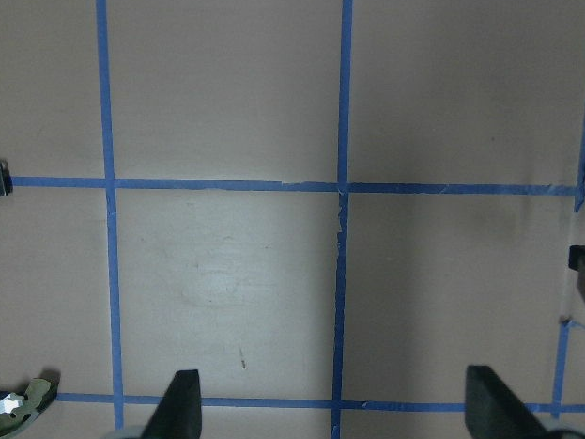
Q: Calculate the distance from the surface at <172, 329> to the surface at <31, 342>. Answer in m.
A: Roughly 0.156 m.
Q: Calculate the distance from the surface at <397, 175> to the surface at <534, 93>. Answer in m.
A: Roughly 0.156 m.
Q: Calculate the distance from the surface at <260, 218> to the surface at <108, 210>. Answer in m.
A: Roughly 0.159 m.
Q: camera to the surface at <534, 93> distance pls
Answer in m.
A: The depth is 0.430 m.
Q: Tell me how far into the scene the surface at <260, 218> sits, measured from the camera. Answer in m.
A: 0.454 m.
